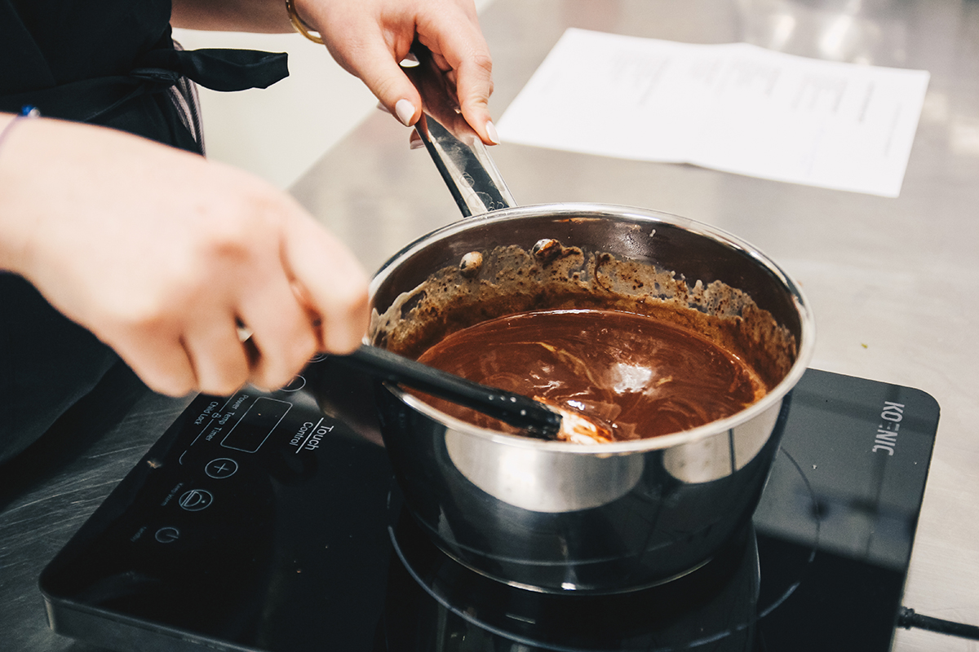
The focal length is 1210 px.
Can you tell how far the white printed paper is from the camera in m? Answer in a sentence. From the look of it, the white printed paper is 0.874 meters from the camera.
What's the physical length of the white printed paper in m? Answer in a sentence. The object referred to as the white printed paper is roughly 0.284 meters long.
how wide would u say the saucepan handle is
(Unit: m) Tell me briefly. The width of the saucepan handle is 0.025 meters.
